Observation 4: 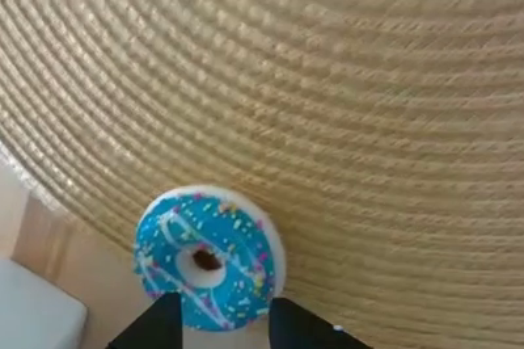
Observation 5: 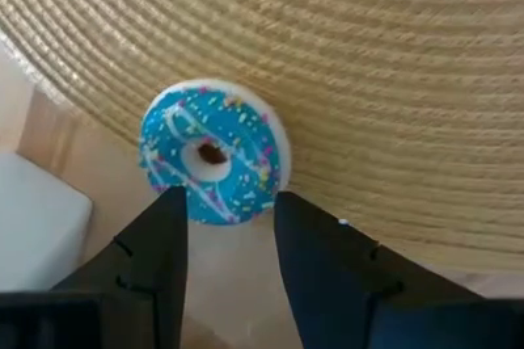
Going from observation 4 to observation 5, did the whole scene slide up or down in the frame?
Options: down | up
up
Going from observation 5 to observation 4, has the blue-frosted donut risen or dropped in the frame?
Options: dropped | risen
dropped
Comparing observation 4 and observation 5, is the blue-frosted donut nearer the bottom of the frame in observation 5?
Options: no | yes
no
